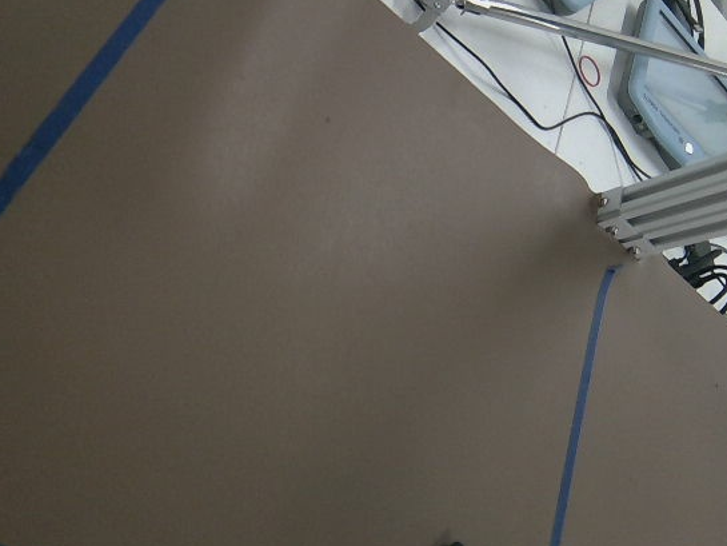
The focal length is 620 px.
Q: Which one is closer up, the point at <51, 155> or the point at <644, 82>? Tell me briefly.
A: That would be the point at <51, 155>.
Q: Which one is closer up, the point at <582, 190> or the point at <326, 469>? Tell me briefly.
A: That would be the point at <326, 469>.
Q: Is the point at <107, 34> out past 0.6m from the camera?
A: No
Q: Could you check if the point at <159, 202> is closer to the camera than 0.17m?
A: No
